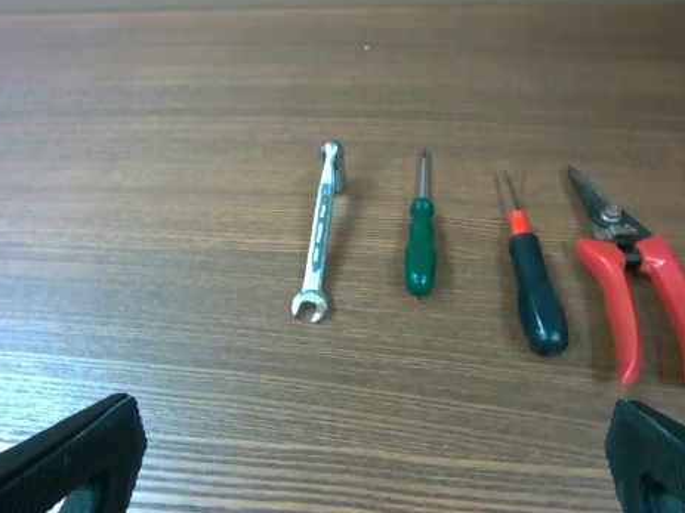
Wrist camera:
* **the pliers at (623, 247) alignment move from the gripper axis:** Right by 14.7 cm, down by 4.8 cm
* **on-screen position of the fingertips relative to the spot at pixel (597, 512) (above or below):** Above
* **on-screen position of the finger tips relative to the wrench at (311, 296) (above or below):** Below
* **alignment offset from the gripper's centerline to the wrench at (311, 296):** Left by 3.6 cm, down by 6.6 cm
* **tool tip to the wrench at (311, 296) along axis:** 16.0 cm
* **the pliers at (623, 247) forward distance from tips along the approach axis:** 18.7 cm
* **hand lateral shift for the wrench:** Left by 3.6 cm
